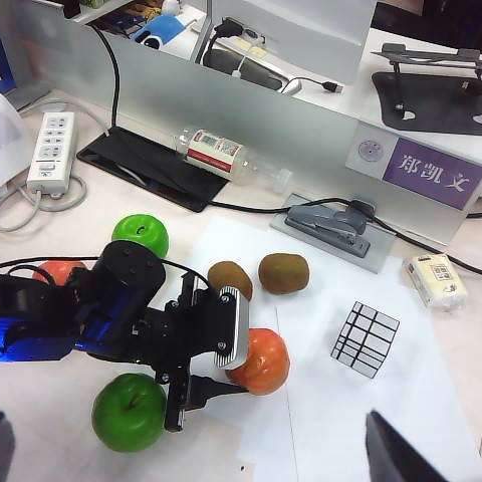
- the green apple seen at x=128, y=417 L-R distance from jaws: left: 100 millimeters
- forward TCP travel left to the green apple seen at x=128, y=417: 238 millimeters
